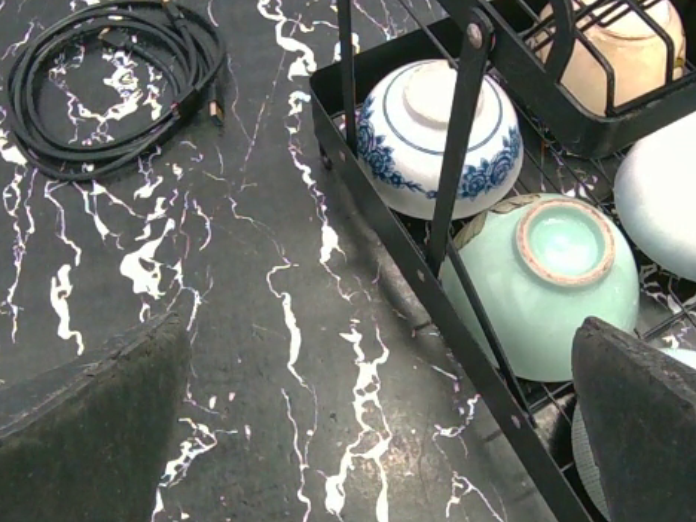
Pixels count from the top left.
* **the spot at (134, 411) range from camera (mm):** 121
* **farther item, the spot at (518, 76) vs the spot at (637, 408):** spot at (518, 76)
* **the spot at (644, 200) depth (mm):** 382
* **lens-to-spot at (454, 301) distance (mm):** 378
